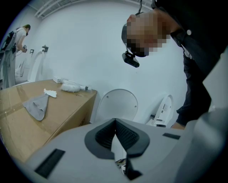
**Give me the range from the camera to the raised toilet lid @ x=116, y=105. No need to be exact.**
458mm.

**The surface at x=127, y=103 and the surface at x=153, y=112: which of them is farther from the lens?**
The surface at x=153, y=112.

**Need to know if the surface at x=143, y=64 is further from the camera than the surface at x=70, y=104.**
Yes.

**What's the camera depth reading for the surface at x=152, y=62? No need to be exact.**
588mm.

